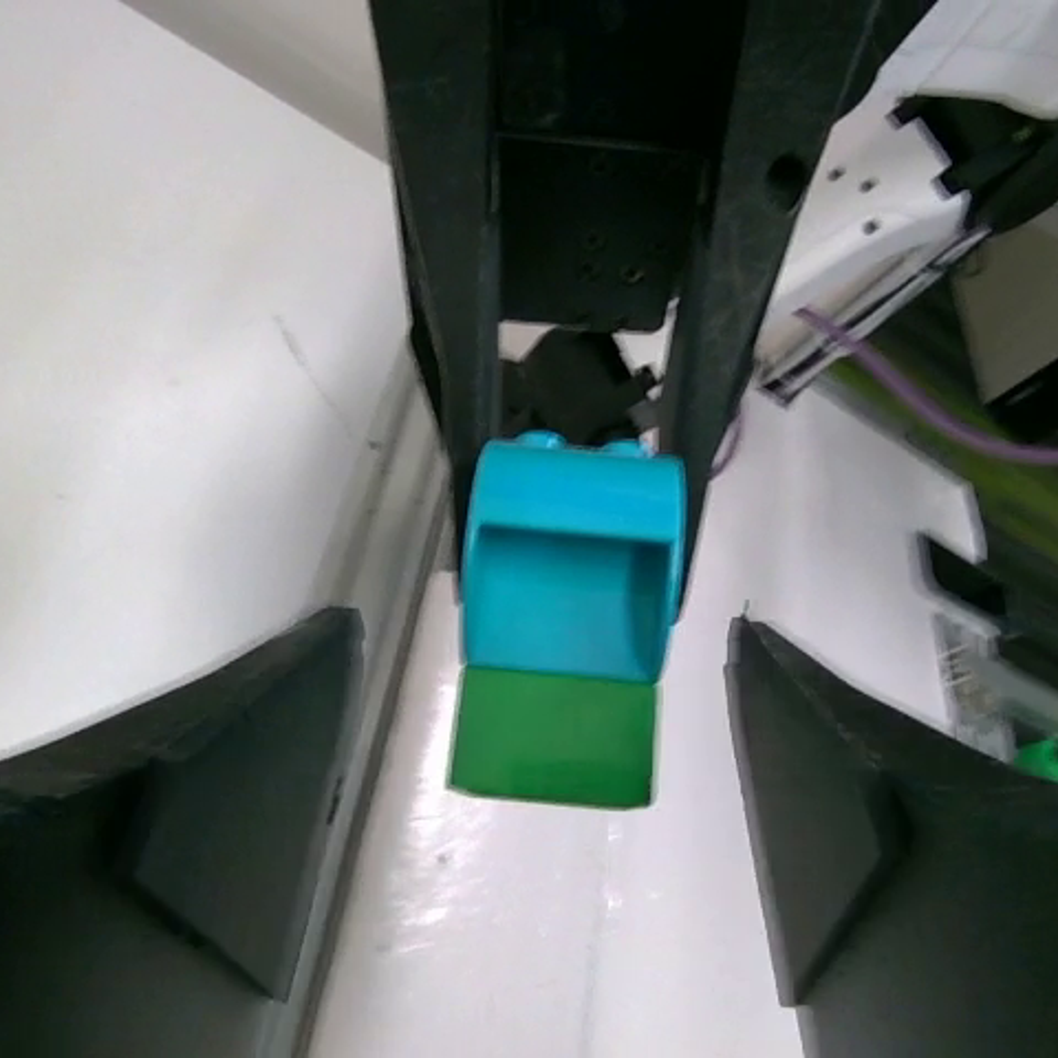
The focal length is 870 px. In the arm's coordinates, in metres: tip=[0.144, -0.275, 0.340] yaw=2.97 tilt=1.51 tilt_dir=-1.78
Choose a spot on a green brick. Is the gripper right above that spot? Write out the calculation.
Green brick: at (554, 739)
Where the gripper would land: (537, 633)
Offset right in the image ≈ 0.001 m
Offset up in the image ≈ -0.021 m
Image right, in the arm's axes = (cos(yaw), sin(yaw)) = (cos(2.97), sin(2.97)) = (-0.985, 0.171)
Image up, in the arm's axes = (-sin(yaw), cos(yaw)) = (-0.171, -0.985)
Move = offset right * image right + offset up * image up = 0.001 * (-0.985, 0.171) + (-0.021) * (-0.171, -0.985) = (0.003, 0.021) m
Goal = tip + move = (0.144, -0.275) + (0.003, 0.021) = (0.147, -0.254) m
Distance to move = sqrt(0.003^2 + 0.021^2) = 0.021 m
Lined up (within 0.02 m)? 0.021 >= 0.02, so no
